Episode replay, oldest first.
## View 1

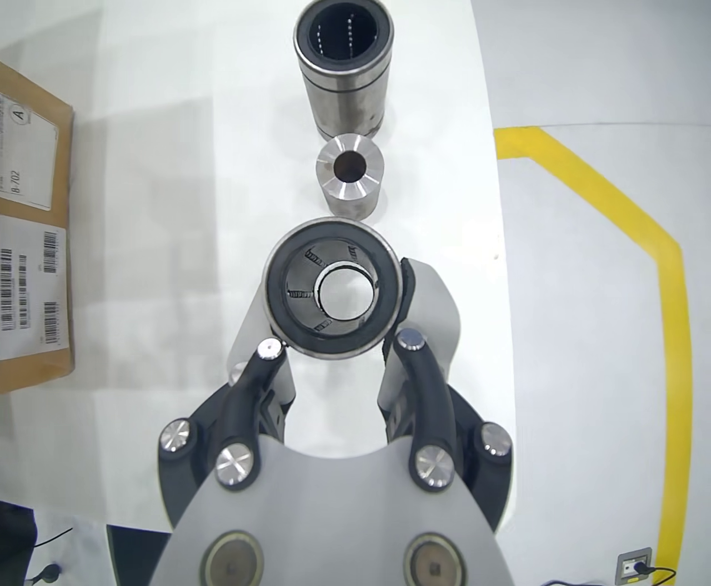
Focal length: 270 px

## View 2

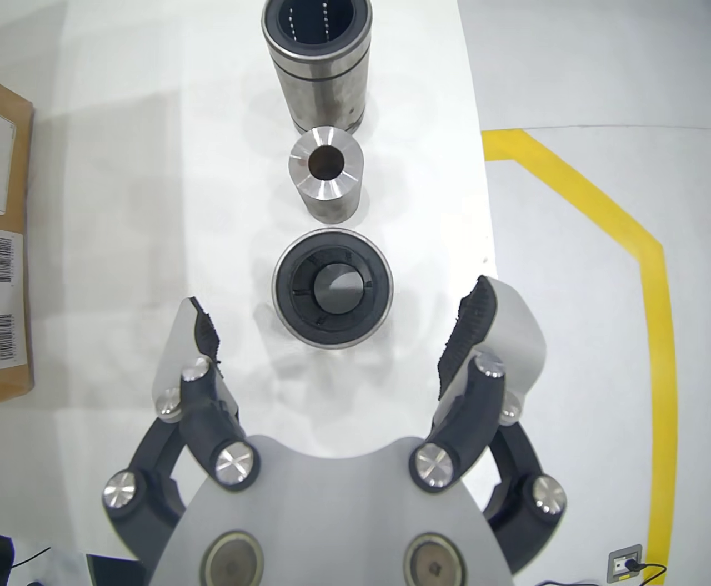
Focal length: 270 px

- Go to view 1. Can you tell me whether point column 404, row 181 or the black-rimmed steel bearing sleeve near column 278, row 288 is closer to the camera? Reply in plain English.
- The black-rimmed steel bearing sleeve near column 278, row 288 is closest.
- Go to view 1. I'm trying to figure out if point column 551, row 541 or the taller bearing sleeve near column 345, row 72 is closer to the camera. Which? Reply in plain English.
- Should be the taller bearing sleeve near column 345, row 72.
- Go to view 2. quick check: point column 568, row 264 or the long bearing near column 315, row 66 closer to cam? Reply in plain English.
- The long bearing near column 315, row 66 is closest.
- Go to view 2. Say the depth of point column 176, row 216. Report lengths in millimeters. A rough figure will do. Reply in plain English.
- Point column 176, row 216 sits about 186 mm away.
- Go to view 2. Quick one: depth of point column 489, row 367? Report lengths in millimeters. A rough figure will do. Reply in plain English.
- Roughly 75 mm from the viewpoint.
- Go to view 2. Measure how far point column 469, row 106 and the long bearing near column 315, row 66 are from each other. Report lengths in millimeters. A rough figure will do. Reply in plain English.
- That's roughly 120 mm.
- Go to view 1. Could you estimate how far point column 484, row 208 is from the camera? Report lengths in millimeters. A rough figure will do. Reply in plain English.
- 184 mm.
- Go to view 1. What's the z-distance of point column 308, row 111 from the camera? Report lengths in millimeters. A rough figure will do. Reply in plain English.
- It's 198 mm away.
